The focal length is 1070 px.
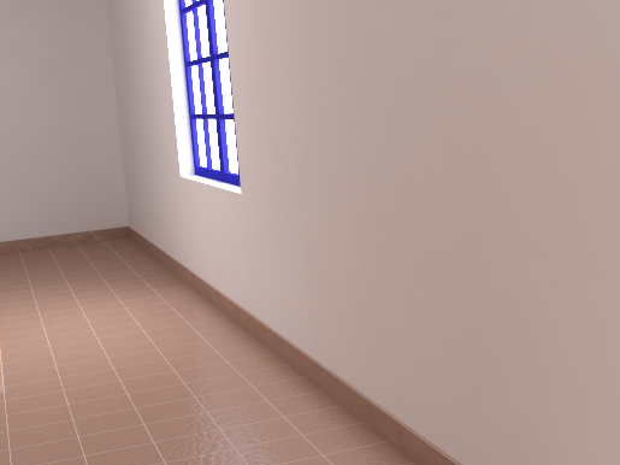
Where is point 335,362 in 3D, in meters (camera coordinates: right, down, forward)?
(0.10, 0.49, 4.15)

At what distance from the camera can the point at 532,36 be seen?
92.5 inches

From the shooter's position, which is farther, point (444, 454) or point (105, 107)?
point (105, 107)

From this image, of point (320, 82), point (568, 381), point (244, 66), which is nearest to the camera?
point (568, 381)

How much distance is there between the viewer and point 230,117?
5.83 meters

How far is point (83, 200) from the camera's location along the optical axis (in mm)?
9789

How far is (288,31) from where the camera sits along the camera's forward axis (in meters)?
4.22

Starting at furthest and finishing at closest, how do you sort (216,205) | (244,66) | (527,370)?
(216,205)
(244,66)
(527,370)

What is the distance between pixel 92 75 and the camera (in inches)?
381

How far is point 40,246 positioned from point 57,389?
514 cm

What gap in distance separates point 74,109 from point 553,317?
7827mm

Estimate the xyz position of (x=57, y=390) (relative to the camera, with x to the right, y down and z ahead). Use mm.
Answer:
(-1078, 672, 4755)

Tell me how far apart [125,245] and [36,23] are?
2.12 metres

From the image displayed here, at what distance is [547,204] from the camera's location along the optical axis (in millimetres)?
2393

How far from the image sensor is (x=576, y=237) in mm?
2289

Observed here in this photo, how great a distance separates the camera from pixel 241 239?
216 inches

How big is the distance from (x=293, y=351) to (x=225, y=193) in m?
1.29

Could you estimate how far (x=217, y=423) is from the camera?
4.05m

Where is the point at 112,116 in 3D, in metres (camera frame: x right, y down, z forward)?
(-1.78, -1.06, 9.78)

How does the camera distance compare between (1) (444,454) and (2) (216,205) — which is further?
(2) (216,205)

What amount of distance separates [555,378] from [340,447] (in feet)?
4.30

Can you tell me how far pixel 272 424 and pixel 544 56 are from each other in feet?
6.81

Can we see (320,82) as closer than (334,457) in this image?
No
